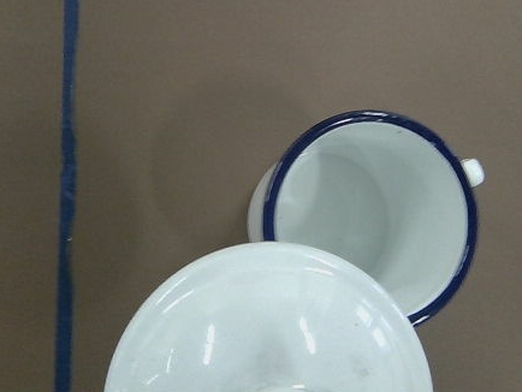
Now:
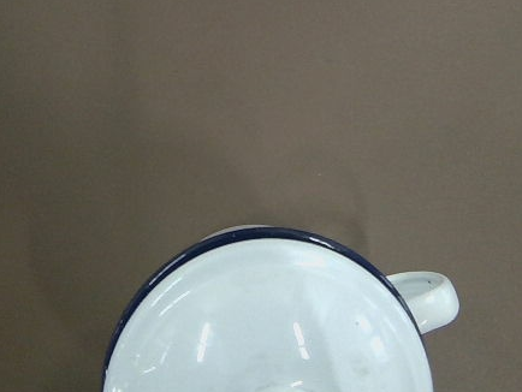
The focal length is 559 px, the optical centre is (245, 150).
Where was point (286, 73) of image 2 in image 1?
[334, 35]
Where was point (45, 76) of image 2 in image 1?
[152, 40]
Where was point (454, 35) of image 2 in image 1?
[452, 5]
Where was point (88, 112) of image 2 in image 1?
[186, 66]
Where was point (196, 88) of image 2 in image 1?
[268, 47]
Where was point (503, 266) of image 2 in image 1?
[501, 172]
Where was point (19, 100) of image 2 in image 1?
[133, 58]
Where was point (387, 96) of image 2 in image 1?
[409, 50]
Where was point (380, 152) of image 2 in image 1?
[407, 91]
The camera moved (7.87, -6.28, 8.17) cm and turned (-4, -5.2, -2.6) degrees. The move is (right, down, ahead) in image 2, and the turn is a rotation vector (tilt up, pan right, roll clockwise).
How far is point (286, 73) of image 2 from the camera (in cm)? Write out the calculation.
Same point in image 1: (334, 35)
Lens distortion: small
Corrected for the turn = (334, 35) rotated by (4, 5.2, 2.6) degrees = (395, -4)
Parallax in x = 395 − 286 = 109 px
Pixels from centre = 395 − 245 = 150 px
Depth = (focal length × move right − pixels from centre × move ahead) ÷ parallax = (559 × 7.87 − 150 × 8.17) ÷ 109 = (4399.33 − 1225.5) ÷ 109 = 3173.83 ÷ 109 = 29.1 cm
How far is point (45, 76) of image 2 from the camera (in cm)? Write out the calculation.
Same point in image 1: (152, 40)
Lens distortion: small
Corrected for the turn = (152, 40) rotated by (4, 5.2, 2.6) degrees = (208, -3)
Parallax in x = 208 − 45 = 163 px
Pixels from centre = 208 − 245 = -37 px
Depth = (focal length × move right − pixels from centre × move ahead) ÷ parallax = (559 × 7.87 − (-37) × 8.17) ÷ 163 = (4399.33 − (-302.29)) ÷ 163 = 4701.62 ÷ 163 = 28.8 cm
